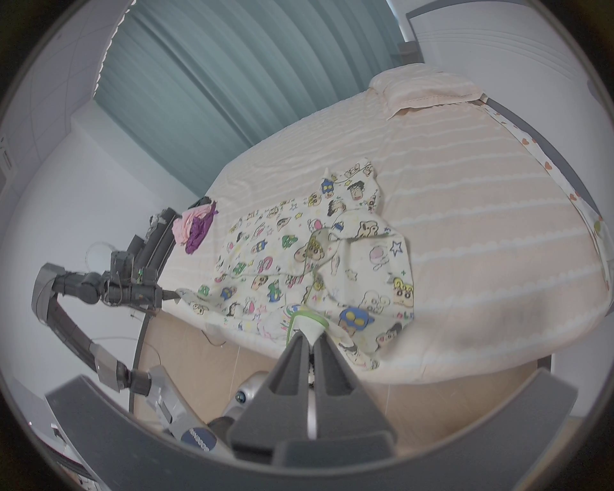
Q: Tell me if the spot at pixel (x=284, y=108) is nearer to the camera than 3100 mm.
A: Yes.
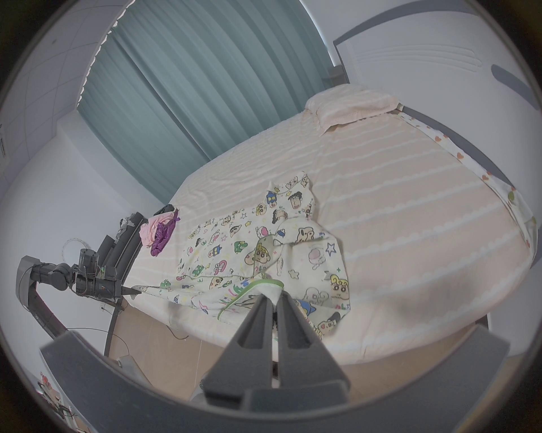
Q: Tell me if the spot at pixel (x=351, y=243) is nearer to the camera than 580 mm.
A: Yes.
